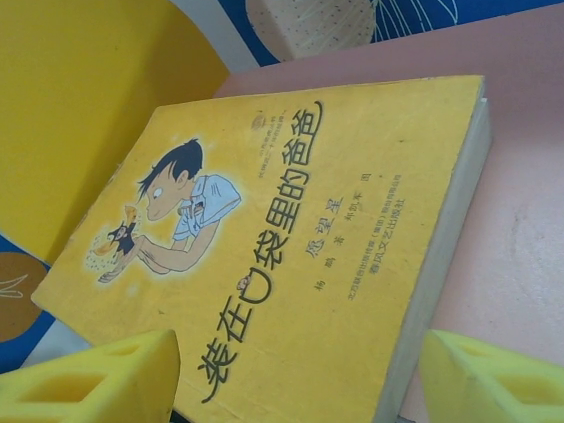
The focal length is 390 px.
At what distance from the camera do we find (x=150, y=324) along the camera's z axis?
162 millimetres

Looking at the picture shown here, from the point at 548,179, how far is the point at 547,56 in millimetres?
68

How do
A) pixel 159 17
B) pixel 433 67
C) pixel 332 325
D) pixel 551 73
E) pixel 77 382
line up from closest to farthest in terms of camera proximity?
1. pixel 77 382
2. pixel 332 325
3. pixel 551 73
4. pixel 433 67
5. pixel 159 17

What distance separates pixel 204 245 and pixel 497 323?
4.51 inches

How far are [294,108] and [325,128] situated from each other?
27 millimetres

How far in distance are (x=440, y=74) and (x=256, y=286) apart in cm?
13.8

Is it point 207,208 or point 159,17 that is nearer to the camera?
point 207,208

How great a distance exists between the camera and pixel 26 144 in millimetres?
224

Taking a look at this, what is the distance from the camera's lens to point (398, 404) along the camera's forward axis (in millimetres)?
108

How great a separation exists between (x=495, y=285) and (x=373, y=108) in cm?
8.1

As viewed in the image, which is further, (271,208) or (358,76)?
(358,76)

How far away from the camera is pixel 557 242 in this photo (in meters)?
0.111

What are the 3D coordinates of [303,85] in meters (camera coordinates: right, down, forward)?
(0.014, -0.083, 0.258)

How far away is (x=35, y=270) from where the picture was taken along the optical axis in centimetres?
74.6

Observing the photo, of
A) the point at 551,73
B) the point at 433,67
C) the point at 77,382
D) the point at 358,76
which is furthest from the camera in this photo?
the point at 358,76

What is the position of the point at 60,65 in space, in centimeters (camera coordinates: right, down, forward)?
(-13.0, -8.6, 23.3)

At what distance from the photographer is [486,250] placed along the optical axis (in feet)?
0.404

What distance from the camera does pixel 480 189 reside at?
139 millimetres

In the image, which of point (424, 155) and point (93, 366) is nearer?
point (93, 366)

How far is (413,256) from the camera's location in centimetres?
11.6

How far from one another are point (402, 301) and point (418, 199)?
34 mm

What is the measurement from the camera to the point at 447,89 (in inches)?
5.53

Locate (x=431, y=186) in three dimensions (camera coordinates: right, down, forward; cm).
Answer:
(4.8, -0.8, 12.4)
